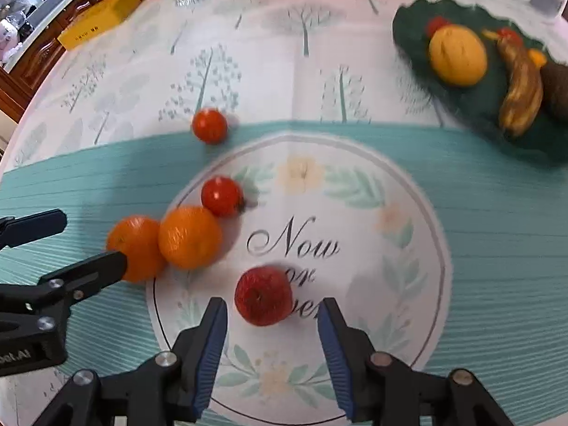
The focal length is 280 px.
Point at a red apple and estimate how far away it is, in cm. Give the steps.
Location: (264, 289)
Opposite edges: (258, 267), (268, 325)
Apparent span = sqrt((268 - 258)^2 + (325 - 267)^2) = 59 px
Real span: about 3.2 cm
Distance = focal length * real span / apparent span = 280 * 3.2 / 59 = 15.2 cm
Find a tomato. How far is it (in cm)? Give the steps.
Location: (223, 199)
Opposite edges: (201, 196), (243, 196)
Apparent span = 243 - 201 = 42 px
Real span: about 2.8 cm
Distance = focal length * real span / apparent span = 280 * 2.8 / 42 = 18.7 cm
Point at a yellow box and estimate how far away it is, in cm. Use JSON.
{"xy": [97, 26], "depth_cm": 37.0}
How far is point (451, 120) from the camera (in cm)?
18.3
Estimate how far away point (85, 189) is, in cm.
23.7
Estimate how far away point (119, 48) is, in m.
0.331
